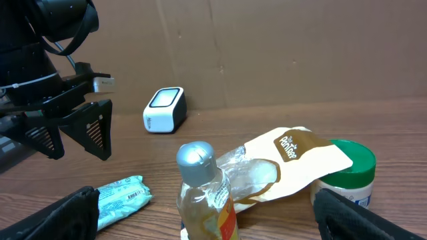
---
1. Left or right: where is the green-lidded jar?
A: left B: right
B
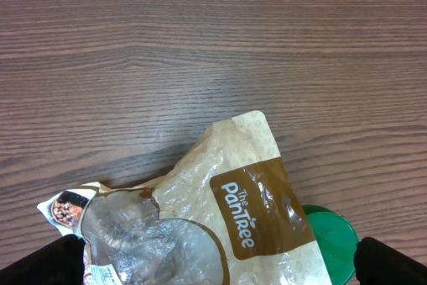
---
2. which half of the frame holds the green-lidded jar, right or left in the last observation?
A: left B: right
B
